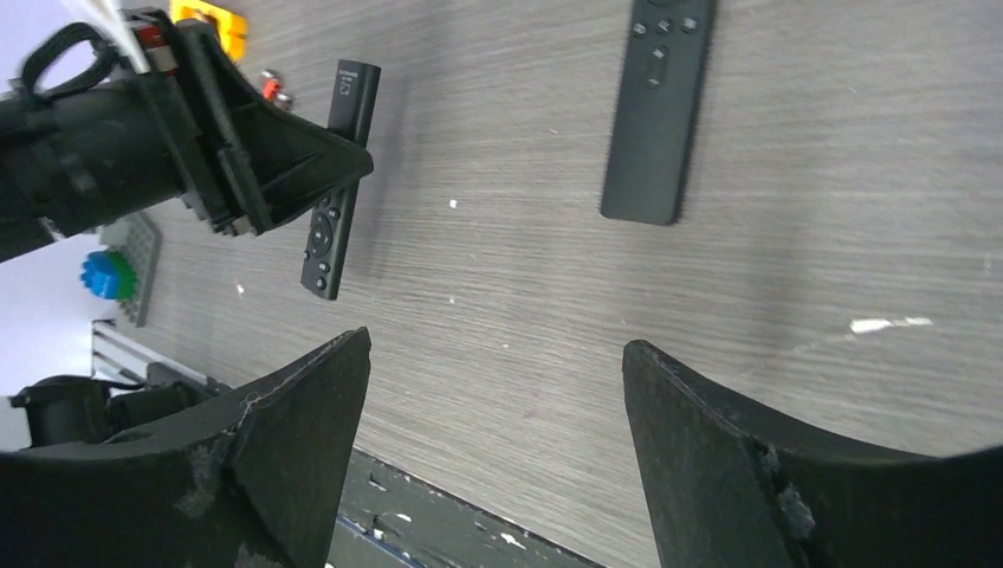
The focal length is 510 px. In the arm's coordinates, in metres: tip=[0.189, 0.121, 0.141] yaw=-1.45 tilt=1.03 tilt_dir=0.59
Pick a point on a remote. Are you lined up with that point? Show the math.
Remote: pixel (646, 162)
Spot straight below the gripper: (657, 317)
Offset right in the image ≈ -0.001 m
Offset up in the image ≈ 0.075 m
Image right, in the arm's axes = (cos(yaw), sin(yaw)) = (cos(-1.45), sin(-1.45)) = (0.121, -0.993)
Image up, in the arm's axes = (-sin(yaw), cos(yaw)) = (0.993, 0.121)
Move = offset right * image right + offset up * image up = -0.001 * (0.121, -0.993) + 0.075 * (0.993, 0.121) = (0.074, 0.010) m
New position = tip + move = (0.189, 0.121) + (0.074, 0.010) = (0.263, 0.131) m
Distance to move = sqrt(0.074^2 + 0.010^2) = 0.075 m
Lined up (within 0.02 m)? 0.075 >= 0.02, so no
